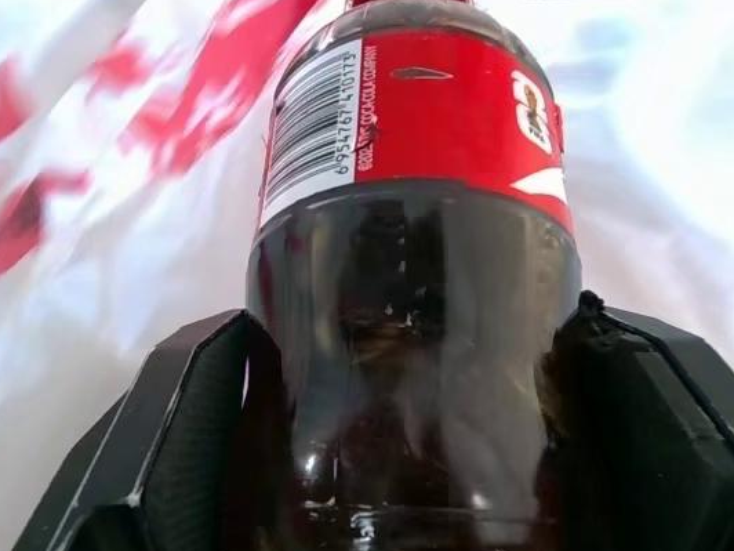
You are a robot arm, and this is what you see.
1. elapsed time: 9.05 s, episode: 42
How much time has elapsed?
The elapsed time is 9.05 s.
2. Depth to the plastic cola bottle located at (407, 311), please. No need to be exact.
8 cm from the camera.
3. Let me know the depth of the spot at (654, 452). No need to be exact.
7 cm, roughly.
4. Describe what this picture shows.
A bottle of dark liquid with a red label sits between two black gripper fingers, with a blurry white and red surface behind it.
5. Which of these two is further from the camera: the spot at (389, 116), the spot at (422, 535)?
It's the spot at (389, 116).
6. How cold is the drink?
Can't tell from the photo.
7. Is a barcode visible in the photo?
Yes, it is.
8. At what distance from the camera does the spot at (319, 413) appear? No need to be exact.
Looks like 7 cm.
